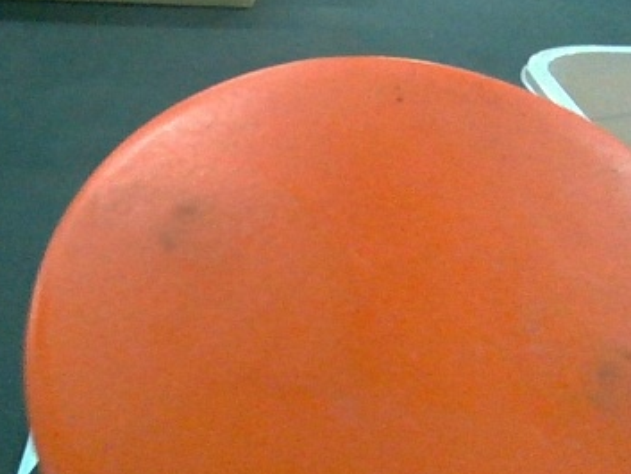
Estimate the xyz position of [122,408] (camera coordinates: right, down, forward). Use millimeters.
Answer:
(-17, 15, 62)

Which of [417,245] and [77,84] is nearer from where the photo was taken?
[417,245]

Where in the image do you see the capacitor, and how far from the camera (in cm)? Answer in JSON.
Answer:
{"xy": [412, 358], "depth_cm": 6.5}

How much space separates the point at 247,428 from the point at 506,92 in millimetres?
44

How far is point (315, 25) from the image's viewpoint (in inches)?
42.60

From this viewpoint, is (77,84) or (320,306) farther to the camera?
(77,84)

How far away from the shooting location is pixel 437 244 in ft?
0.233

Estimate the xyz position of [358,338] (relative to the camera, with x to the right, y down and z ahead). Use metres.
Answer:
(0.004, 0.009, 0.066)

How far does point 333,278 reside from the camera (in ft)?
0.225

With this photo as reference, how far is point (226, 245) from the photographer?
2.74 inches

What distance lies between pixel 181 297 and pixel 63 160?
632 millimetres

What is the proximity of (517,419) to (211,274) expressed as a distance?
0.098 ft

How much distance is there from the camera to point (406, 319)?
67mm

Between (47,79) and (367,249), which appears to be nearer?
(367,249)

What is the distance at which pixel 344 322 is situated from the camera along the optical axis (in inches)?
2.61

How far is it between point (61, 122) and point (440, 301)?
0.725m

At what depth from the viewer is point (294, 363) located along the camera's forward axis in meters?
0.064

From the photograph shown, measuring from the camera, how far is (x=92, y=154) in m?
0.668
